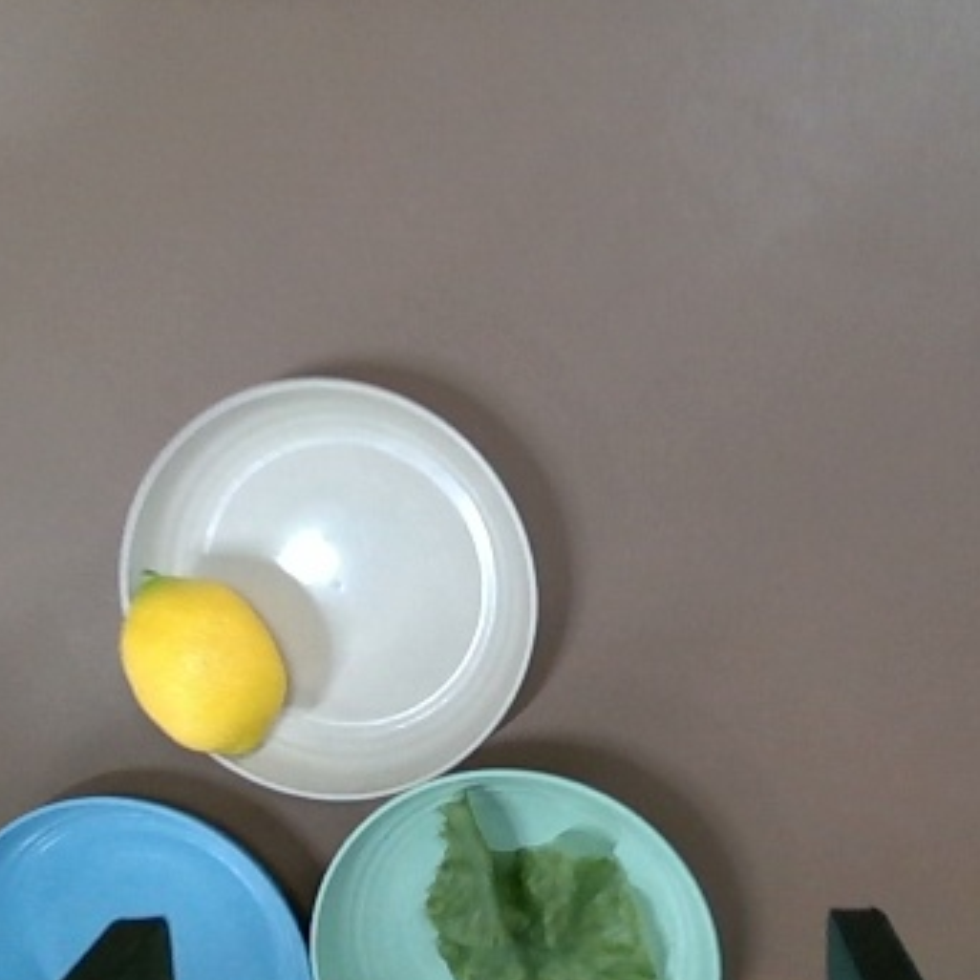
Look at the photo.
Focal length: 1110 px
From the camera's view, which way should the green lettuce not be slid if it is meant to get closer to the yellow lemon sideways: right or left? Answer: right
If the photo were flipped upside down, which of the yellow lemon or the green lettuce would end up nearer the bottom edge? Answer: the yellow lemon
Would turning the camera to the right make the yellow lemon drift toward the edge of the frame? Answer: yes
